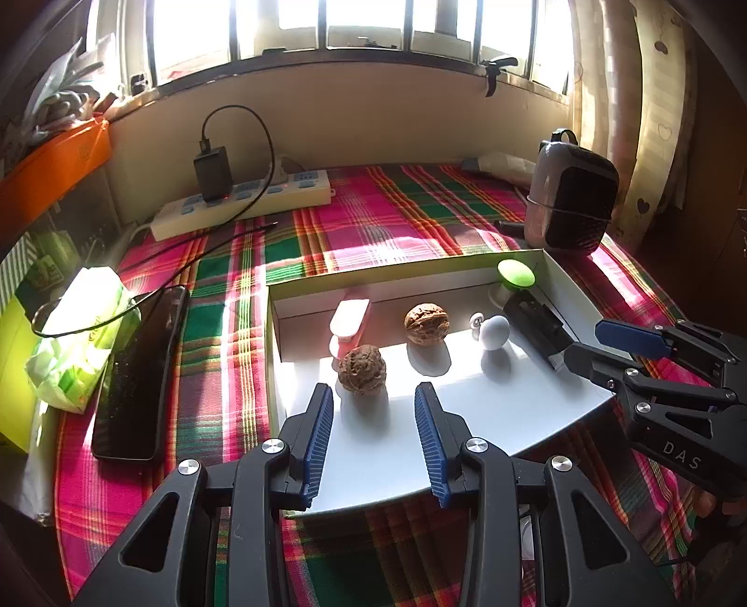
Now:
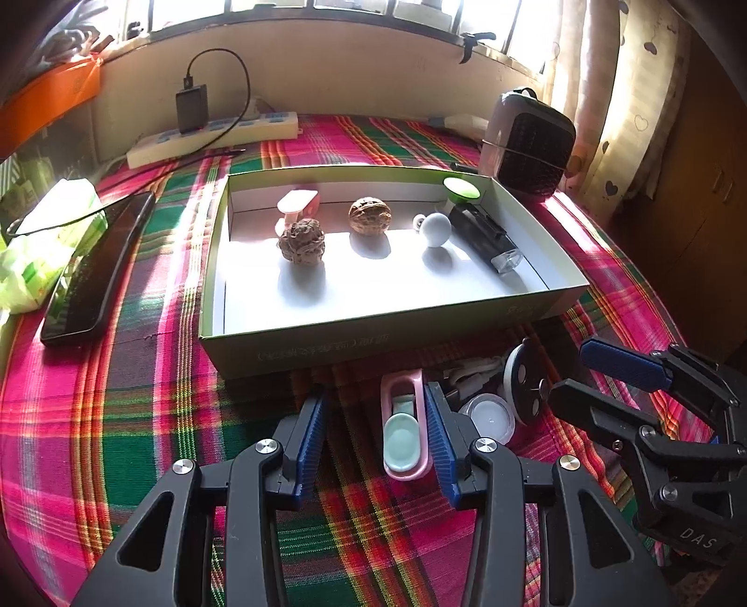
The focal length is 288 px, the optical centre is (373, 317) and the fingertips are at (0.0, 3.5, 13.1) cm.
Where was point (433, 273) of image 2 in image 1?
[494, 384]
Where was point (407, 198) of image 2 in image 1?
[460, 286]
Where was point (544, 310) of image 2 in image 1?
[601, 418]
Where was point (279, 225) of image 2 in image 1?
[334, 345]
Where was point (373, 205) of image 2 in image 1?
[431, 316]
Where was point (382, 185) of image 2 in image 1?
[434, 277]
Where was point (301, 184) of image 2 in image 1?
[350, 288]
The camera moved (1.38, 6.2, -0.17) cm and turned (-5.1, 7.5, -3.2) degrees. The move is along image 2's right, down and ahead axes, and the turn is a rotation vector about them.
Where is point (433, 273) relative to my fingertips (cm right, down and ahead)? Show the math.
Match in image 1: (494, 384)
Lens distortion: too large to triangulate
Depth by eye ≈ 19.1 cm
Right of the camera = (x - centre x) × depth / focal length = (433 - 373) × 19.1 / 288 = 4.0 cm
Down from the camera = (y - centre y) × depth / focal length = (273 - 317) × 19.1 / 288 = -2.9 cm
Offset = (right, down, depth) - fingertips = (4.0, -2.9, 19.1) - (0.0, 3.5, 13.1) = (4.0, -6.4, 6.0) cm
Would closing now pinch that exact spot? no
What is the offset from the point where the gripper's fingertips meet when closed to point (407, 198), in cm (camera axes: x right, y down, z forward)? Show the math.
Match in image 1: (460, 286)
Lens distortion: too large to triangulate
Depth by eye ≈ 24.0 cm
Right of the camera ≈ 3.1 cm
Down from the camera ≈ -10.6 cm
Offset = (right, down, depth) - fingertips = (3.1, -10.6, 24.0) - (0.0, 3.5, 13.1) = (3.1, -14.1, 10.9) cm
Would closing now pinch that exact spot? no
